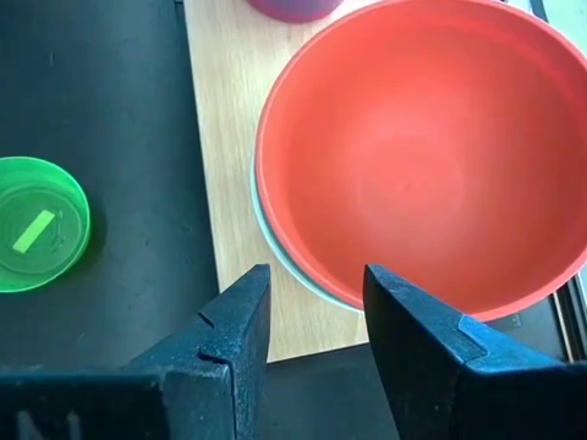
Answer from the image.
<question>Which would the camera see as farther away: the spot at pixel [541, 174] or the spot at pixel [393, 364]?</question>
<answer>the spot at pixel [541, 174]</answer>
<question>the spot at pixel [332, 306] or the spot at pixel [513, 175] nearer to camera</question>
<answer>the spot at pixel [513, 175]</answer>
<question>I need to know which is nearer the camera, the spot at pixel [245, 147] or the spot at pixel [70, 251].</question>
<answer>the spot at pixel [245, 147]</answer>
